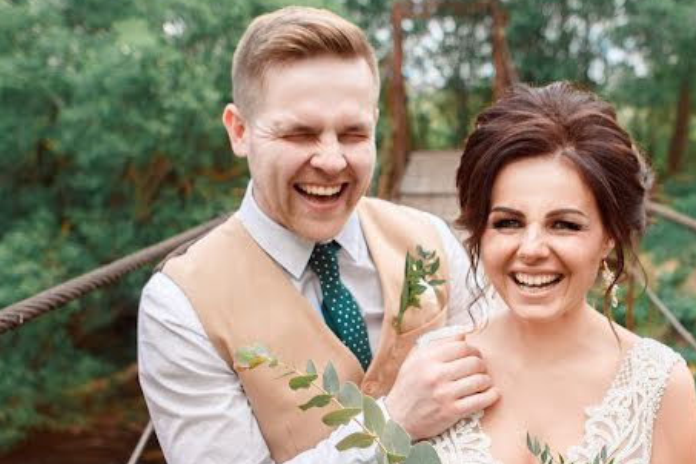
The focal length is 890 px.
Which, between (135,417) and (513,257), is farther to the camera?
(135,417)

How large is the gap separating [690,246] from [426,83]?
3867mm

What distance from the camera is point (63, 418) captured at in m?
8.27

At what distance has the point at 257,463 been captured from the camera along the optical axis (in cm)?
129

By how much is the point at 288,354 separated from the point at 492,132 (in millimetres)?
448

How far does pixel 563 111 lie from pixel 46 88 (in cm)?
646

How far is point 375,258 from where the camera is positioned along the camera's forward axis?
4.93 feet

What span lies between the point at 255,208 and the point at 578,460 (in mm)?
626

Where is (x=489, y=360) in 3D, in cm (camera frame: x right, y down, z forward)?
(21, 19, 132)

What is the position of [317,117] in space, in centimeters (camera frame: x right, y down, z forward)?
(-4, -16, 132)

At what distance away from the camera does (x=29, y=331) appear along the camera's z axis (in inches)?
303

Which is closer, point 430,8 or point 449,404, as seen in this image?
point 449,404

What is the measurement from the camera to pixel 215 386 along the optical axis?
1294mm

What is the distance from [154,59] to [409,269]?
5857 millimetres

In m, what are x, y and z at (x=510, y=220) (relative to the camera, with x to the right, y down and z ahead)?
(0.22, -0.02, 1.21)

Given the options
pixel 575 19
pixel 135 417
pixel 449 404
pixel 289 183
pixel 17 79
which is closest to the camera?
pixel 449 404

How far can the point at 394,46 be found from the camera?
830cm

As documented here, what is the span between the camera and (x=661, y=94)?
33.2 feet

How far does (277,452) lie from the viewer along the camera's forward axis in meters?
1.35

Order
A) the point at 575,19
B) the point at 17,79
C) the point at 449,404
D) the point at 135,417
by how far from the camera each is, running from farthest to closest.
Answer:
the point at 575,19, the point at 135,417, the point at 17,79, the point at 449,404

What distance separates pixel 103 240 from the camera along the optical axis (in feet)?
24.9

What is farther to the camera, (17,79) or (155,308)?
(17,79)

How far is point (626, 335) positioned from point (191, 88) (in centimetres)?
584
